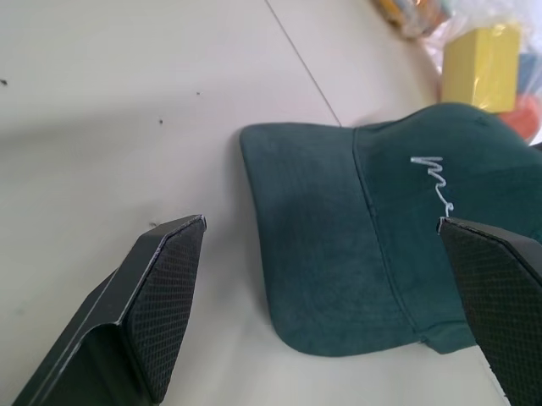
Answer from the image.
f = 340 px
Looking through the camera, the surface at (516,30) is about 40 centimeters away.
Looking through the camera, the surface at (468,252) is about 9 centimeters away.
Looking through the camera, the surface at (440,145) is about 20 centimeters away.
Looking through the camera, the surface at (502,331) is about 7 centimeters away.
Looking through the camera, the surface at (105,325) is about 6 centimeters away.
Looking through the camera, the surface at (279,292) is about 17 centimeters away.
